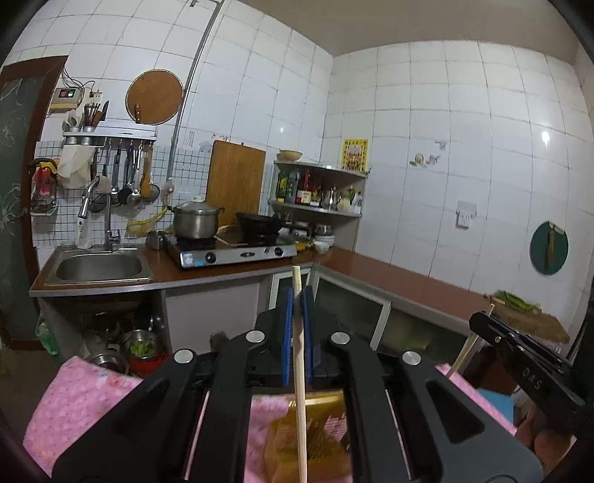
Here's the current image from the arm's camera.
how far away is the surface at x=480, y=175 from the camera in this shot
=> 113.5 centimeters
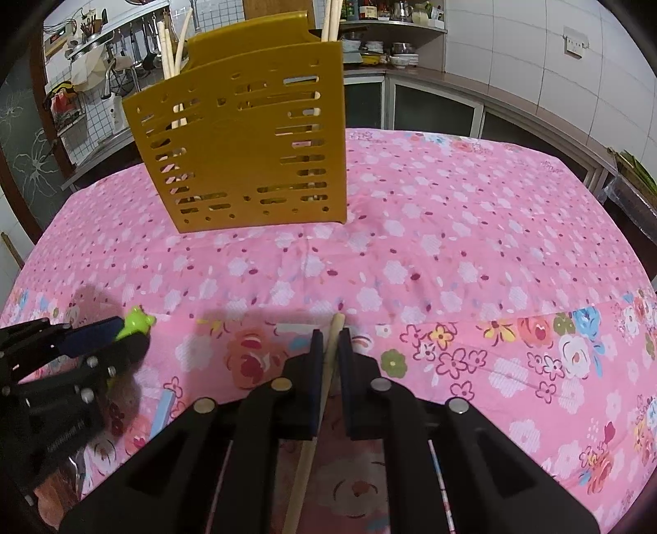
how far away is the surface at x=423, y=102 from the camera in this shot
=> 90.9 centimeters
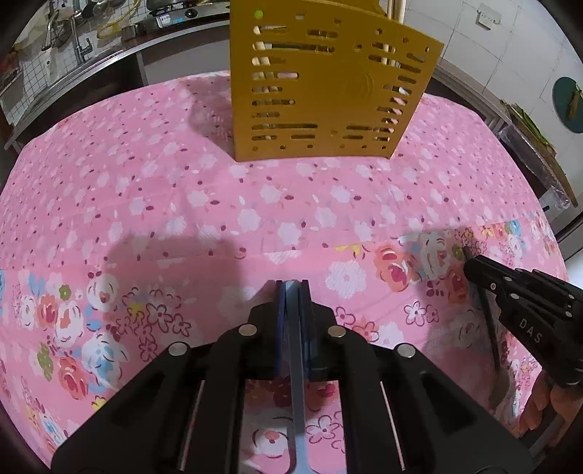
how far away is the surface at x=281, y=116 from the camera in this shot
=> 14.5 centimeters
